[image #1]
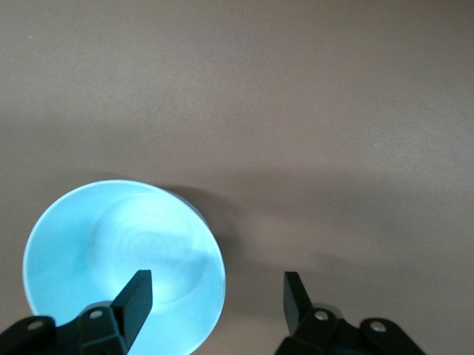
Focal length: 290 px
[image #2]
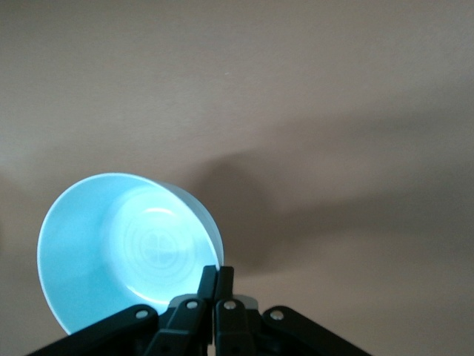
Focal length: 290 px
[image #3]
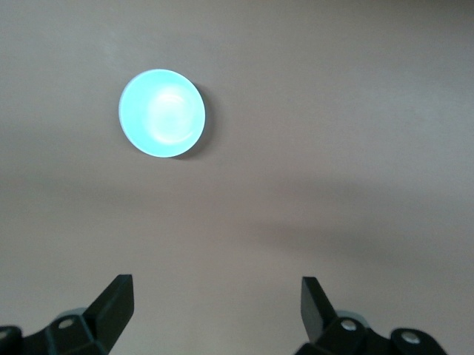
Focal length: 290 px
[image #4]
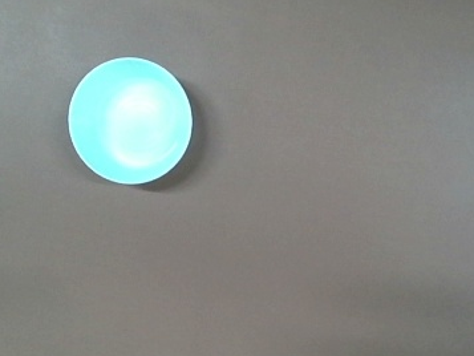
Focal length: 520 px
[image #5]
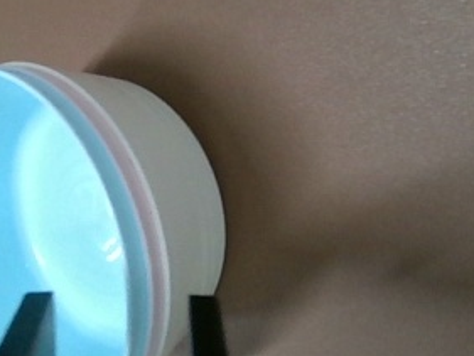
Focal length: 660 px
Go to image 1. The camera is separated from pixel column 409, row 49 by 0.189 meters.
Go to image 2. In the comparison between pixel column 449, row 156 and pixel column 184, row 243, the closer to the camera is pixel column 184, row 243.
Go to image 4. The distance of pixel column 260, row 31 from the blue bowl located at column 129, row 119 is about 0.161 meters.
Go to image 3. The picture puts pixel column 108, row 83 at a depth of 0.434 meters.
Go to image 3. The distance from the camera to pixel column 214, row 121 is 0.441 meters.
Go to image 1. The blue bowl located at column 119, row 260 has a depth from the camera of 0.206 meters.
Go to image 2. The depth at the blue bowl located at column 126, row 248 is 0.200 meters.
